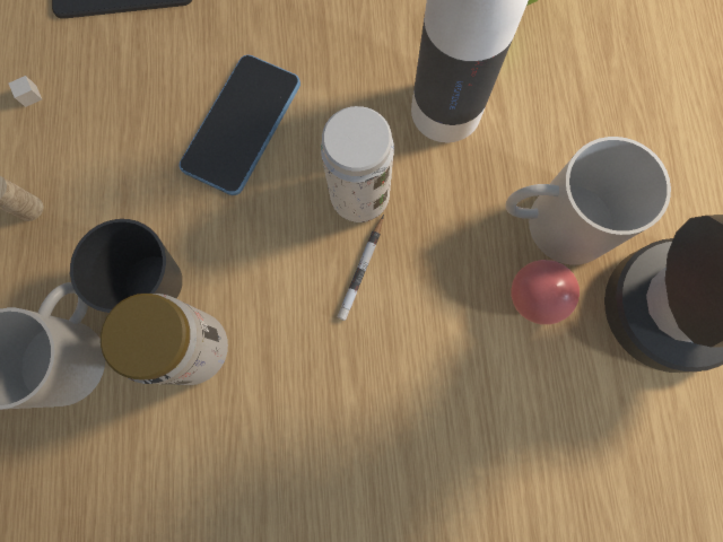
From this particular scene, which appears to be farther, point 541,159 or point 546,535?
point 541,159

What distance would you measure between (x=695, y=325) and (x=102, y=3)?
2.225 feet

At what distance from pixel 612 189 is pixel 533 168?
0.267 feet

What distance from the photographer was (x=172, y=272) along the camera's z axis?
513 millimetres

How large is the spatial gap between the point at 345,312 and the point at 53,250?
311 millimetres

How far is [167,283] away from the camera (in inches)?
19.87

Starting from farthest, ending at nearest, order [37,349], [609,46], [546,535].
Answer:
1. [609,46]
2. [37,349]
3. [546,535]

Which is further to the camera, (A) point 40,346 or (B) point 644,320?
(A) point 40,346

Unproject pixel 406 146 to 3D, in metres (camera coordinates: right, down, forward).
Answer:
(0.048, -0.134, 0.593)

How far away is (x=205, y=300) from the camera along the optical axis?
1.841 ft

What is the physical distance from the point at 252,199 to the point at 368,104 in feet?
0.538

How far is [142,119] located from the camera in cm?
60.5

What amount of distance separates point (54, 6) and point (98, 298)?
0.366m

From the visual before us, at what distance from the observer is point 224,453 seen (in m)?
0.529

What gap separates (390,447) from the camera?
0.528 meters

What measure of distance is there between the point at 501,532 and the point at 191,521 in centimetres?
28.8

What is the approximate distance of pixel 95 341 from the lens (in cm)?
54.1

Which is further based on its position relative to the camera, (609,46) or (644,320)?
(609,46)

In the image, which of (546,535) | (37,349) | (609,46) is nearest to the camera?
(546,535)

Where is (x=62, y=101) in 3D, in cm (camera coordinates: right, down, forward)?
(-33.0, -18.8, 61.2)

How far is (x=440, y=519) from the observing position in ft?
1.685

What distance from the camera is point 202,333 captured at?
0.465 metres

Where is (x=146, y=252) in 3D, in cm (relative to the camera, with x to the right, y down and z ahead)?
(-21.6, -1.9, 55.7)
